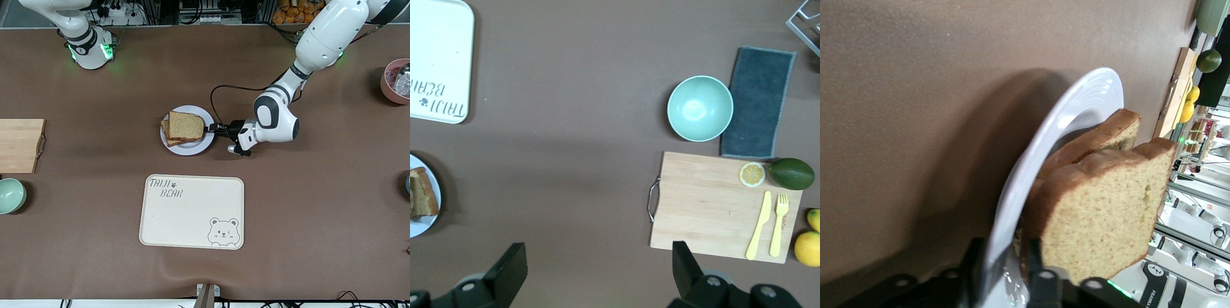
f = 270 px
Between the spot at pixel (1012, 85) and the top slice at (1106, 214), the nearer to the camera turns out to be the spot at pixel (1012, 85).
Given the spot at pixel (880, 222) and the spot at pixel (1133, 108), the farther one from the lens is the spot at pixel (1133, 108).
The front-to-back separation from the spot at pixel (943, 104) back to the spot at pixel (1095, 81) is 5 centimeters.
The depth of the spot at pixel (1073, 165) is 18 centimeters.
The spot at pixel (990, 10) is at a depth of 13 centimeters.
